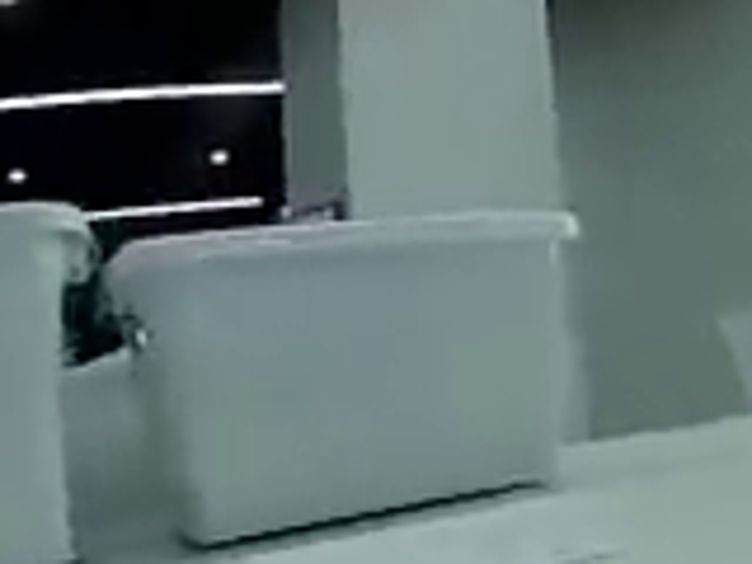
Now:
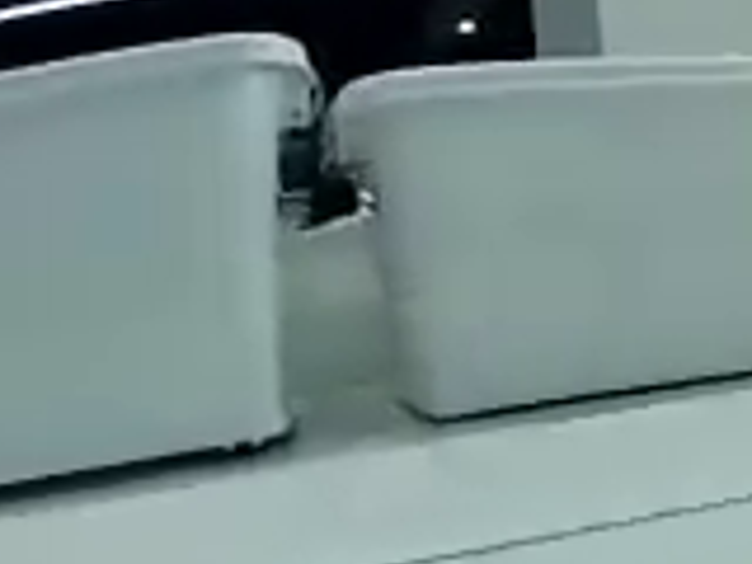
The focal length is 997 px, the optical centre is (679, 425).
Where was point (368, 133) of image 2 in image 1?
[141, 292]
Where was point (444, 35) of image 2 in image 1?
[199, 163]
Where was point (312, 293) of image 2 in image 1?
[92, 431]
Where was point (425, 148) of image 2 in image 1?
[192, 306]
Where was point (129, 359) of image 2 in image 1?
out of view
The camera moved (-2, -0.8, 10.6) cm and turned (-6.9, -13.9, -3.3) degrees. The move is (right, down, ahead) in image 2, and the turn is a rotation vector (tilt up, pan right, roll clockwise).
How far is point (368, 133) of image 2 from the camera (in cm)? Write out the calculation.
In image 1: (141, 292)
Lens distortion: too large to triangulate
Estimated depth: about 62.6 cm
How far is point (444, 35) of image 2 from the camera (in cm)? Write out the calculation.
In image 1: (199, 163)
Lens distortion: too large to triangulate
Estimated depth: about 514.8 cm
